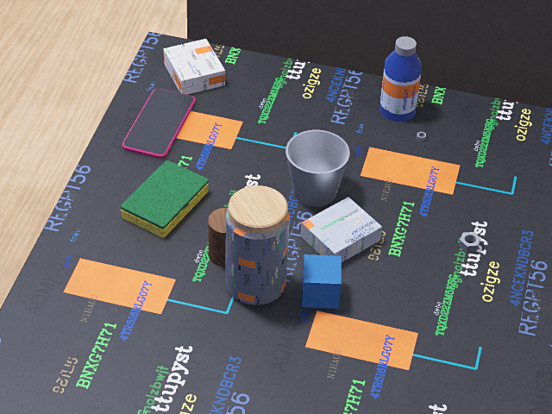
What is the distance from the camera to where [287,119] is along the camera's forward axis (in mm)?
2099

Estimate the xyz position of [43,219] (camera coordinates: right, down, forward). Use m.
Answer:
(-0.470, 0.025, 2.812)

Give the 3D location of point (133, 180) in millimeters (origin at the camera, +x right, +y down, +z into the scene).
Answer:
(-205, -38, 1996)

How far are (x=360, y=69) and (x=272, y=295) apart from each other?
764 mm

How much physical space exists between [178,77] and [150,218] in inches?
11.86

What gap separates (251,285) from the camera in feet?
5.916

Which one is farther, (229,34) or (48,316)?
(229,34)

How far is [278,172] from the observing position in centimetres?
201.8

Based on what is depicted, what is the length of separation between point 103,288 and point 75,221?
133 mm

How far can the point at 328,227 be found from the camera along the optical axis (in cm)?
190.3

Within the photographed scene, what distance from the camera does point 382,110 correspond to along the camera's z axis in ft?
6.917

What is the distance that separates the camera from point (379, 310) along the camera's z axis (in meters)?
1.839

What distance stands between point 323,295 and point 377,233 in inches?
5.64

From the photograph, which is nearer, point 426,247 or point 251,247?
point 251,247

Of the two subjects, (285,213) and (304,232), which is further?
(304,232)

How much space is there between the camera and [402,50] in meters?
2.023

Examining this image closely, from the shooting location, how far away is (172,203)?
193.2 cm
